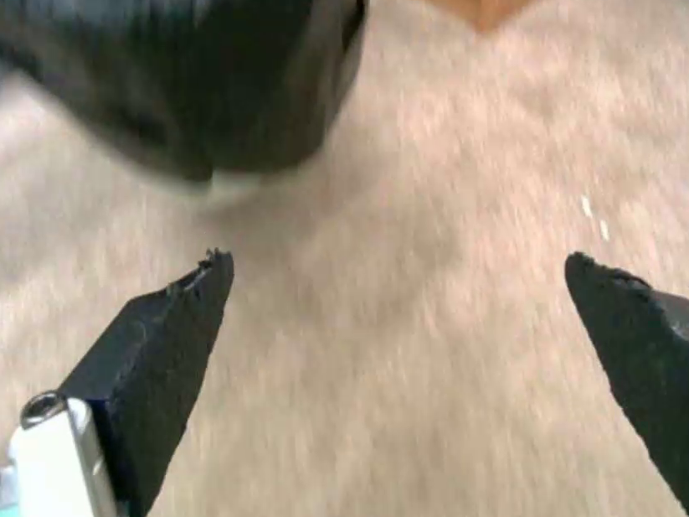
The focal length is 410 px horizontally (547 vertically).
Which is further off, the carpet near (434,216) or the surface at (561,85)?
the surface at (561,85)
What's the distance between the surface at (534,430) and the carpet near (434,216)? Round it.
19 centimetres
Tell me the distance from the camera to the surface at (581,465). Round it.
29 centimetres
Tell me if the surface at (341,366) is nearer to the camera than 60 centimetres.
yes
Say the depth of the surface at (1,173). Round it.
52 centimetres
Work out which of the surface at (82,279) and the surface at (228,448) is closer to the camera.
the surface at (228,448)
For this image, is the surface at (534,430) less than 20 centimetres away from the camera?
no
